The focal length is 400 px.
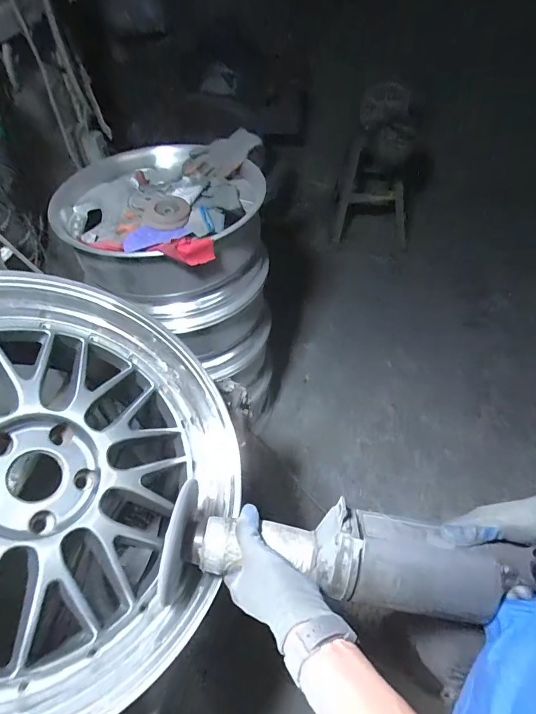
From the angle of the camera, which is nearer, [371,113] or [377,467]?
[377,467]

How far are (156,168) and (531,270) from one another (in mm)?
1506

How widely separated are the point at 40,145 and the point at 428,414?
1.506 metres

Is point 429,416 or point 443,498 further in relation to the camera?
point 429,416

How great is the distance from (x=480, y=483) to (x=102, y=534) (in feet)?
3.698

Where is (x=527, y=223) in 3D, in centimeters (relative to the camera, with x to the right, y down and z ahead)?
(95.6, -49.1, 146.3)

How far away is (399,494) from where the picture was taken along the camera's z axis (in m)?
1.236

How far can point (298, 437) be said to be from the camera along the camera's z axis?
1452 mm

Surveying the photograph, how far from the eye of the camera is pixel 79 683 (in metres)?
0.418

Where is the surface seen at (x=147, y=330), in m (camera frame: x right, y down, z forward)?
(-0.185, -0.041, 0.612)

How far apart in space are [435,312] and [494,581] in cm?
150.9

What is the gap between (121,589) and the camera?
1.586 ft

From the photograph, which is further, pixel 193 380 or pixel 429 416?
pixel 429 416

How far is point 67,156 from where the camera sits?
109.5 centimetres

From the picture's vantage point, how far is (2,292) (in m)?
0.532

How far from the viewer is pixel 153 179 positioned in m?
1.010

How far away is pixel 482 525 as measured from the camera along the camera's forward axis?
45.4cm

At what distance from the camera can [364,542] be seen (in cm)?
44.4

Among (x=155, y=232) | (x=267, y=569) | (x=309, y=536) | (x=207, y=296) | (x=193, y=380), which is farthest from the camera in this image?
(x=207, y=296)

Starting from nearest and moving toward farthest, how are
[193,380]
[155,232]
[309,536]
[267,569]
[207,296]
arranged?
[267,569], [309,536], [193,380], [155,232], [207,296]

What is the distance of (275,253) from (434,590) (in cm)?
174.1

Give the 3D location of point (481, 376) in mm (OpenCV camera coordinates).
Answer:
(911, 85, 1693)

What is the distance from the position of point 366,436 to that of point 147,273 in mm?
927
